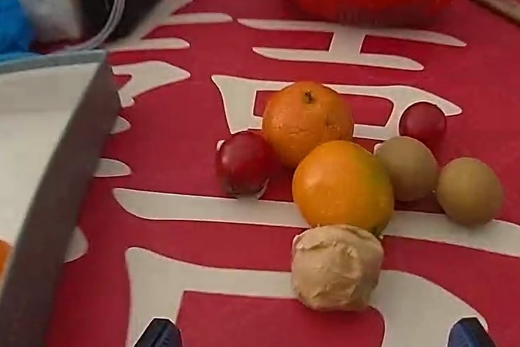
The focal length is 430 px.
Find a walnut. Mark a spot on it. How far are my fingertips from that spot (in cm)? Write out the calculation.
Where the fingertips would meet: at (312, 326), depth ≈ 13.1 cm
Walnut: at (337, 262), depth ≈ 12.4 cm
Ahead = object depth - fingertip depth = 12.4 - 13.1 = -0.7 cm
Right of the fingertips ≈ 0.7 cm
Down from the fingertips ≈ -2.1 cm
Distance = √(ahead² + right² + down²) = √((-0.7)² + 0.7² + (-2.1)²) = 2.3 cm
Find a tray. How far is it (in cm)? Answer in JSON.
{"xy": [7, 171], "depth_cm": 17.1}
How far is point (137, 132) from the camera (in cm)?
19.2
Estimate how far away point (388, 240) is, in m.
0.159
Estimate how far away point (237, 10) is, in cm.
27.4
